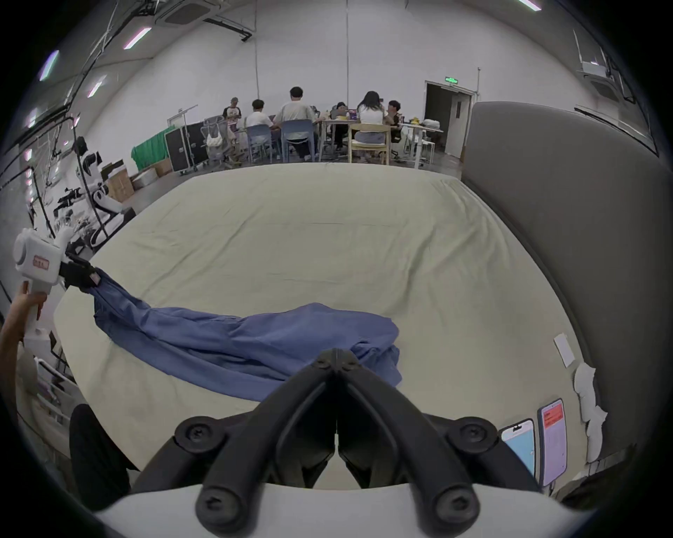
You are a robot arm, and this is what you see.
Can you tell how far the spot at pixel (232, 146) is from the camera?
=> Somewhere near 3100 mm.
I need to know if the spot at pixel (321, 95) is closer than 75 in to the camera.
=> No.
